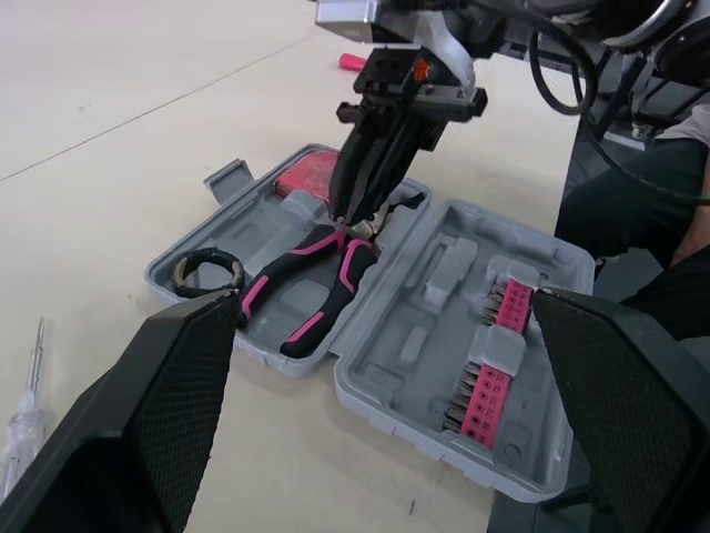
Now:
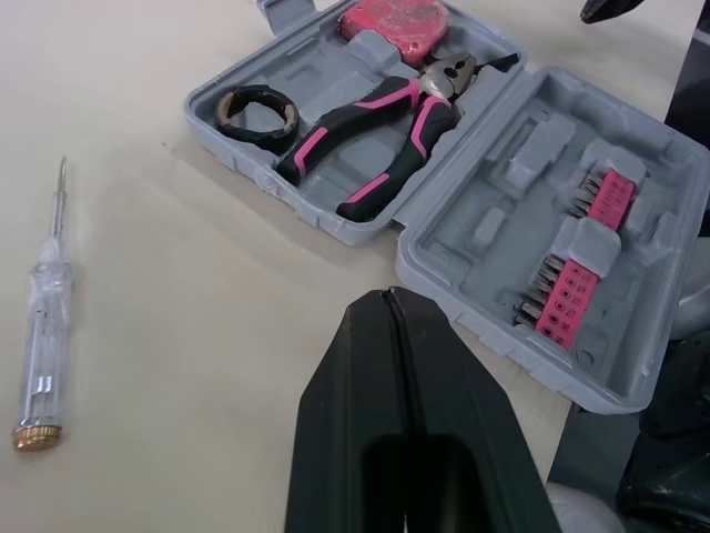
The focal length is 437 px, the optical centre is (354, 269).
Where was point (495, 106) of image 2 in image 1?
[408, 239]
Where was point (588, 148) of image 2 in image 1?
[490, 263]
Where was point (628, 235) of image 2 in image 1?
[533, 334]
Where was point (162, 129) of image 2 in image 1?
[125, 294]
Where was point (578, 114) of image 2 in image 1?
[481, 234]
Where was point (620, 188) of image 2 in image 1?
[520, 294]
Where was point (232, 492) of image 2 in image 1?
out of view
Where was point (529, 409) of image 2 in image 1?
[468, 507]
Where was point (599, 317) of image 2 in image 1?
[518, 410]
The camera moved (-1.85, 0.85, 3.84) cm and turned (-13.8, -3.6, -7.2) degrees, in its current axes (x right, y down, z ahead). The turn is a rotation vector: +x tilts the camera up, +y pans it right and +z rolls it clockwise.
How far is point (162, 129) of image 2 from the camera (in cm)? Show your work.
Match in image 1: (125, 294)
Lens distortion: small
Without the rotation = (125, 294) rotated by (13.8, 3.6, 7.2) degrees = (159, 162)
Disparity in y = 162 - 129 = 33 px
Pixels from centre = 162 - 269 = -107 px
Depth = (focal length * move down - pixels from centre * move ahead) / disparity = (437 * 0.85 - (-107) * 3.84) / 33 = (371.45 - (-410.88)) / 33 = 782.33 / 33 = 23.7 cm
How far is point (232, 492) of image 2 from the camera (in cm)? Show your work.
Match in image 1: out of view, so can't triangulate
Depth by eye ≈ 15.3 cm
